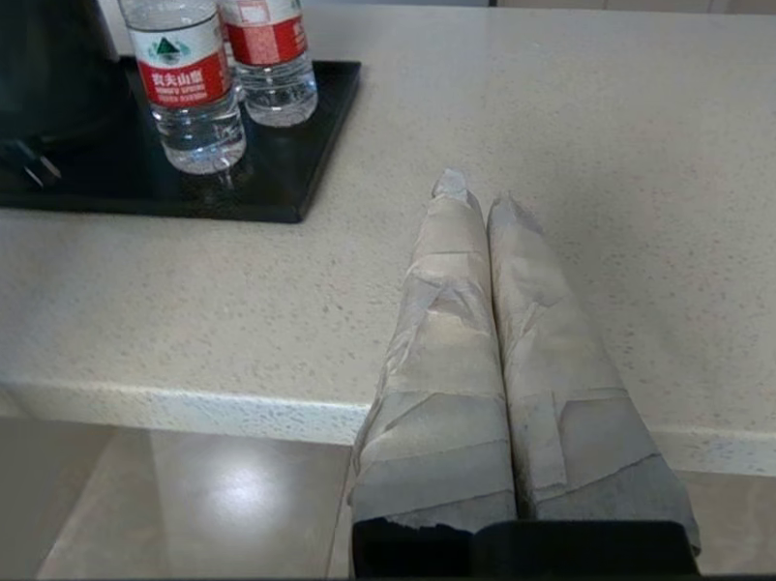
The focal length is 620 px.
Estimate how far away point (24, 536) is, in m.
1.084
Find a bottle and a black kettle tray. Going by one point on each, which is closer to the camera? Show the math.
Bottle: at (171, 16), depth: about 41.4 cm
Black kettle tray: at (120, 176), depth: about 49.0 cm
Compare the depths: 41.4 < 49.0
Closer to the camera: bottle
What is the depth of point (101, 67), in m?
0.518
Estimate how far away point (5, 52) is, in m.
0.468
